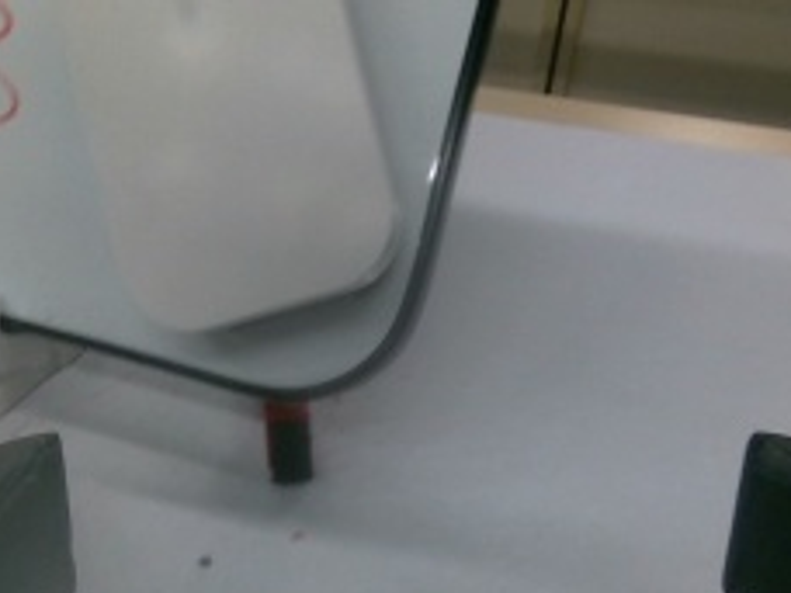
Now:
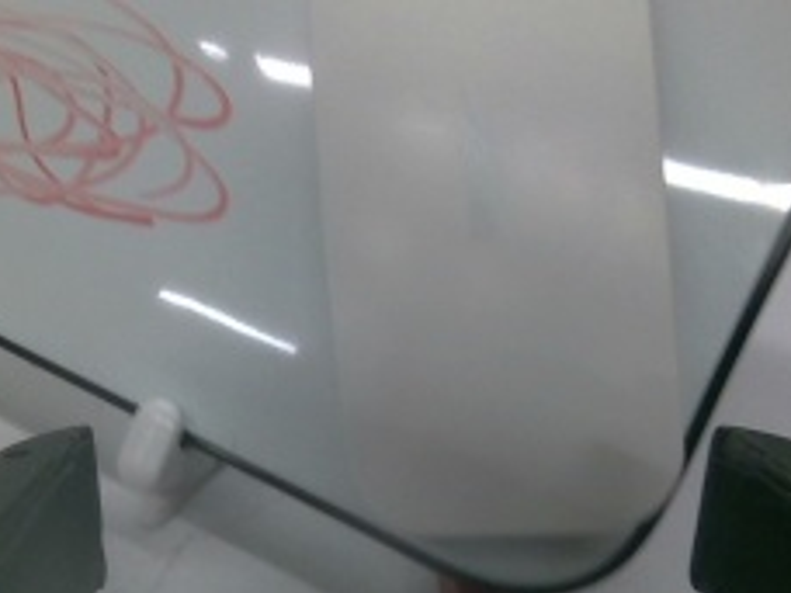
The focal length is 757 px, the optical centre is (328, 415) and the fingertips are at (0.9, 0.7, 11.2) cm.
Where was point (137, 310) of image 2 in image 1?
out of view
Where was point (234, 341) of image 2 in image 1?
[38, 224]
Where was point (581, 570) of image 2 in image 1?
[362, 357]
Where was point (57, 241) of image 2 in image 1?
out of view
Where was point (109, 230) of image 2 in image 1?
out of view
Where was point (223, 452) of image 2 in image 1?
[40, 327]
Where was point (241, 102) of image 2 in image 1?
[19, 12]
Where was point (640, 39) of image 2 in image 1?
out of view
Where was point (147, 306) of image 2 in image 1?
out of view
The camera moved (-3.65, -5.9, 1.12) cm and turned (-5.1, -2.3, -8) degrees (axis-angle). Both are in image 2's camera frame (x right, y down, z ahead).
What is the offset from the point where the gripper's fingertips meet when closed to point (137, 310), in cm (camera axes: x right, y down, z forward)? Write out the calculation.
Same point in image 1: out of view, so can't triangulate
Estimated depth: about 19.0 cm
Right of the camera = (x - centre x) * depth / focal length = (137 - 328) * 19.0 / 757 = -4.8 cm
Down from the camera = (y - centre y) * depth / focal length = (310 - 415) * 19.0 / 757 = -2.6 cm
Offset = (right, down, depth) - fingertips = (-4.8, -2.6, 19.0) - (0.9, 0.7, 11.2) = (-5.7, -3.3, 7.8) cm
Between the fingers? no
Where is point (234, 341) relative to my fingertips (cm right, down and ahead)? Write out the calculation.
Same point in image 1: (38, 224)
Lens distortion: small
Without the rotation = (38, 224) rotated by (5.1, 2.3, 8) degrees = (99, 116)
Disparity in y = 116 - 341 = -225 px
Pixels from centre = 116 - 415 = -299 px
Depth = (focal length * move down - pixels from centre * move ahead) / disparity = (757 * (-5.9) - (-299) * 1.12) / (-225) = (-4466.3 - (-334.88)) / (-225) = -4131.42 / (-225) = 18.4 cm
Right of the camera = (x - centre x) * depth / focal length = (234 - 328) * 18.4 / 757 = -2.3 cm
Down from the camera = (y - centre y) * depth / focal length = (341 - 415) * 18.4 / 757 = -1.8 cm
Offset = (right, down, depth) - fingertips = (-2.3, -1.8, 18.4) - (0.9, 0.7, 11.2) = (-3.2, -2.5, 7.2) cm
Between the fingers? no
